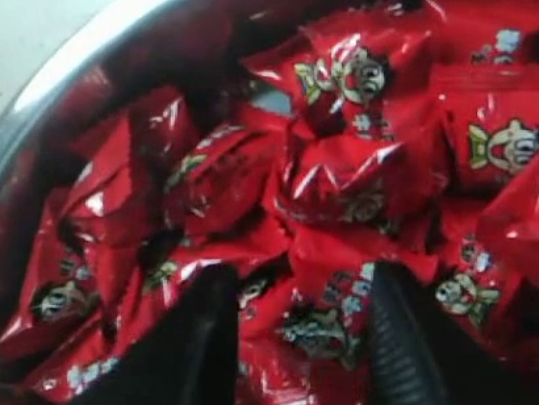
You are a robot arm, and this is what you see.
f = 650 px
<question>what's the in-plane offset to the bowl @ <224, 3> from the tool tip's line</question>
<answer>1.7 cm to the left / 5.0 cm up</answer>
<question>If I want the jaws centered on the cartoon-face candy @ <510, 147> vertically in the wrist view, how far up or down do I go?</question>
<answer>2.4 cm up</answer>
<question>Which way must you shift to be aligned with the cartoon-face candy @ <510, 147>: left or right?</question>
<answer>right</answer>
